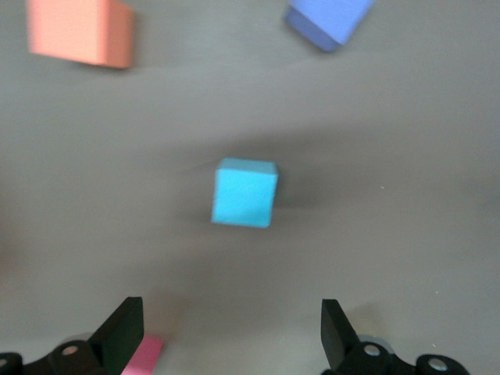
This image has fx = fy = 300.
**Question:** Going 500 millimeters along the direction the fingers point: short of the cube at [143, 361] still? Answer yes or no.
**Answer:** no

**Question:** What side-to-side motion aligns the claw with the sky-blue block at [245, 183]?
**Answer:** right: 3 millimeters

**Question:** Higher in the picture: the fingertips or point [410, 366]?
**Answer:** the fingertips

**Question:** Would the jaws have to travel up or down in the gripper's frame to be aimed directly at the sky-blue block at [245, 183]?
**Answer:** up

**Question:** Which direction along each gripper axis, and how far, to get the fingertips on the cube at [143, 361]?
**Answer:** left: 141 millimeters / down: 196 millimeters / forward: 236 millimeters

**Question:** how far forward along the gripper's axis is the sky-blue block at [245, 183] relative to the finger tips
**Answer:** 156 millimeters

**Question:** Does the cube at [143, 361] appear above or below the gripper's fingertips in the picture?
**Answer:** below

